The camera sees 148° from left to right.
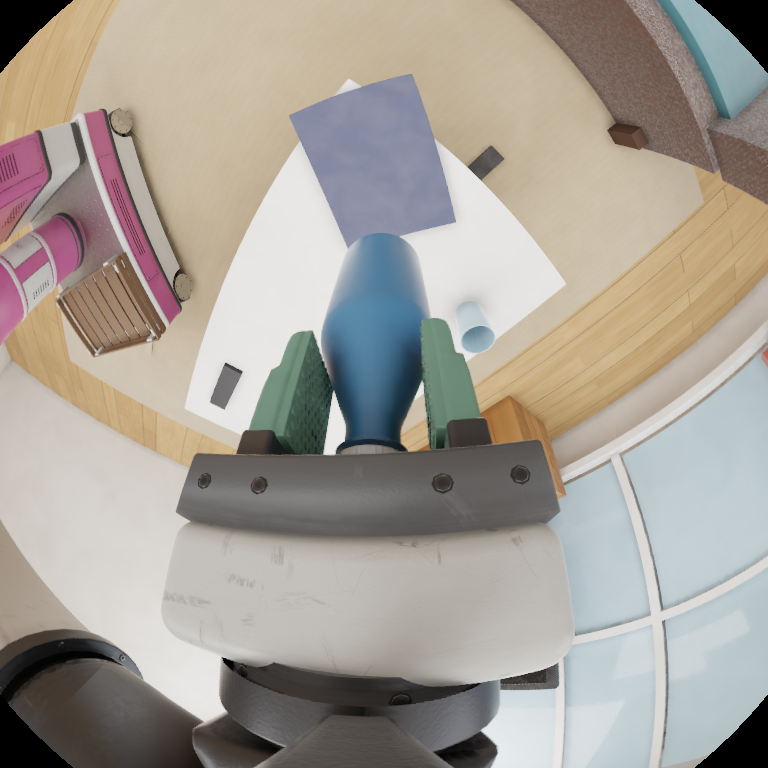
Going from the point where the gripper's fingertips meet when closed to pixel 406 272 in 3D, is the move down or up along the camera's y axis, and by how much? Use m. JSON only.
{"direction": "up", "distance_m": 0.050}

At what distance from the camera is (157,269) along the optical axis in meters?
0.768

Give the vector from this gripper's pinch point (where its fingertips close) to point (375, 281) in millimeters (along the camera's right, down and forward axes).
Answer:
(1, -39, 10)

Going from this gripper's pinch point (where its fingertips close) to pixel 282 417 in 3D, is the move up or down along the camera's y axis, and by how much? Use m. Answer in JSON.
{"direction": "down", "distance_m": 0.022}

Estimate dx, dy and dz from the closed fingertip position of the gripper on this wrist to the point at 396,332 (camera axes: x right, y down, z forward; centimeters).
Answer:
(1.0, -1.0, -0.6)

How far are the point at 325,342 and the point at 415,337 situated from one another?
42 mm

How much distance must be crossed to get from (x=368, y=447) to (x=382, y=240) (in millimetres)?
145

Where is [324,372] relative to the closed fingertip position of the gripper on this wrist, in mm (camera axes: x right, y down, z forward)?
(-22, 6, 1)

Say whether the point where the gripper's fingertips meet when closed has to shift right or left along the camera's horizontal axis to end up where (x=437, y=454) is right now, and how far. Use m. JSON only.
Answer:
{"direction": "right", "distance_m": 0.017}

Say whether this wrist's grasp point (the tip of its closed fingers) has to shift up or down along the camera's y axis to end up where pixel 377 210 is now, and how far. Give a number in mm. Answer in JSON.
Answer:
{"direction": "up", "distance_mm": 266}

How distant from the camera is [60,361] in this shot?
1.287 meters

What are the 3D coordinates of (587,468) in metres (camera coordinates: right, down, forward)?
(1.178, 0.489, 1.397)

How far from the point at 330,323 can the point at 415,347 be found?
0.041m

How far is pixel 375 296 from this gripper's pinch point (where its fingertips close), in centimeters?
2.8

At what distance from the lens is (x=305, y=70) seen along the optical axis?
475mm

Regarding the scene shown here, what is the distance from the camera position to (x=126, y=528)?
1610mm

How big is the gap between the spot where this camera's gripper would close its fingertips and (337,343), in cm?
1.7

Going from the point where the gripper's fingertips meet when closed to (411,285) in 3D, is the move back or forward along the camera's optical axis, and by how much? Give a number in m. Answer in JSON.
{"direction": "forward", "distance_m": 0.019}

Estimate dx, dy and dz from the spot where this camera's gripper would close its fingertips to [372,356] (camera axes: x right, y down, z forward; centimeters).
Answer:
(0.0, 0.0, -1.2)

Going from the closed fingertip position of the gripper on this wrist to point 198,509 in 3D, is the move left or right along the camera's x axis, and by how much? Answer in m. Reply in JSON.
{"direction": "left", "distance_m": 0.042}
